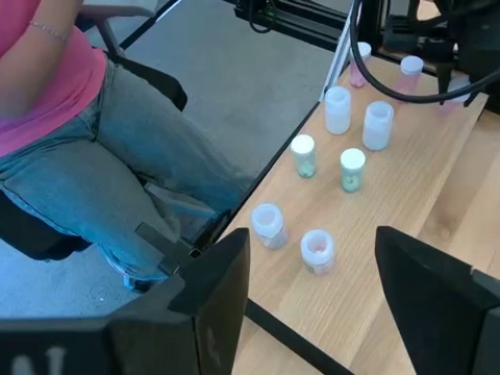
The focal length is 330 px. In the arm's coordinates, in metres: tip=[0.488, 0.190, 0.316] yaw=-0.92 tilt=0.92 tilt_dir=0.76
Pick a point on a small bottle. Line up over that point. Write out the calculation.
Small bottle: at (316, 240)
Where the gripper would land: (337, 341)
Offset right in the image ≈ -0.014 m
Offset up in the image ≈ 0.086 m
Image right, in the arm's axes = (cos(yaw), sin(yaw)) = (cos(-0.92), sin(-0.92)) = (0.606, -0.796)
Image up, in the arm's axes = (-sin(yaw), cos(yaw)) = (0.796, 0.606)
Move = offset right × image right + offset up × image up = -0.014 × (0.606, -0.796) + 0.086 × (0.796, 0.606) = (0.060, 0.063) m
New position = tip + move = (0.488, 0.190) + (0.060, 0.063) = (0.548, 0.253) m
Distance to move = √(0.060² + 0.063²) = 0.087 m
Lined up before moving (within 0.02 m)? 0.087 ≥ 0.02, so no
